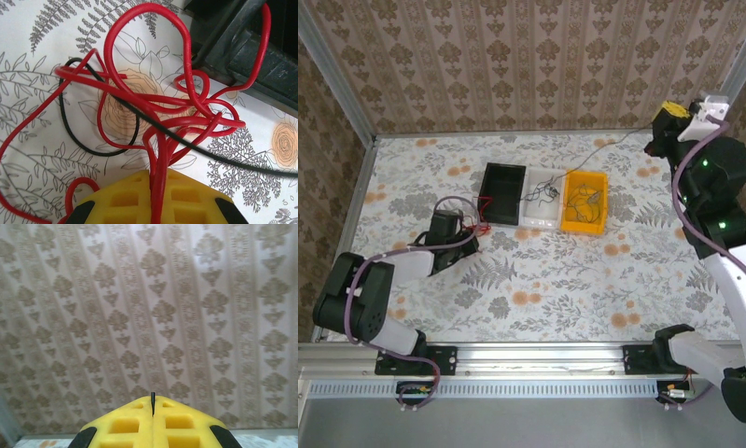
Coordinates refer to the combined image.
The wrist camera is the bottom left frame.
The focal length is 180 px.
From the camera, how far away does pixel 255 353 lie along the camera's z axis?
515 mm

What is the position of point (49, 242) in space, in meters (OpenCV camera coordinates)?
(-0.282, -0.261, 0.504)

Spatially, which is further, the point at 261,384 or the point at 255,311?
the point at 261,384

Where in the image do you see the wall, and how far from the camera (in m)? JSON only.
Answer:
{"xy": [149, 308], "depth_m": 0.524}

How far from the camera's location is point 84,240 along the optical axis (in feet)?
1.597

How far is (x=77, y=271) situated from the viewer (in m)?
0.520

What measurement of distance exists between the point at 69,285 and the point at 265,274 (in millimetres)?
534

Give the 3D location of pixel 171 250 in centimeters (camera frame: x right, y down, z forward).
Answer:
(5.4, -21.6, 45.8)

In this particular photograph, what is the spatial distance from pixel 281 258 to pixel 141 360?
457 mm

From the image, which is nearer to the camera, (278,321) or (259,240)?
(259,240)

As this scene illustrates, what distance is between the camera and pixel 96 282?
1.716 feet

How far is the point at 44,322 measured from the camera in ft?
1.981

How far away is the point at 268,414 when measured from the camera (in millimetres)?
576

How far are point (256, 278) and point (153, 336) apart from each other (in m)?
0.311

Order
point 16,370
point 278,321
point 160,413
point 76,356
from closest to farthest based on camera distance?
point 160,413 → point 278,321 → point 76,356 → point 16,370

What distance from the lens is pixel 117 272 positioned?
0.502 metres

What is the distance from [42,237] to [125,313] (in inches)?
12.33

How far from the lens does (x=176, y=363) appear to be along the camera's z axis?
1.871 ft
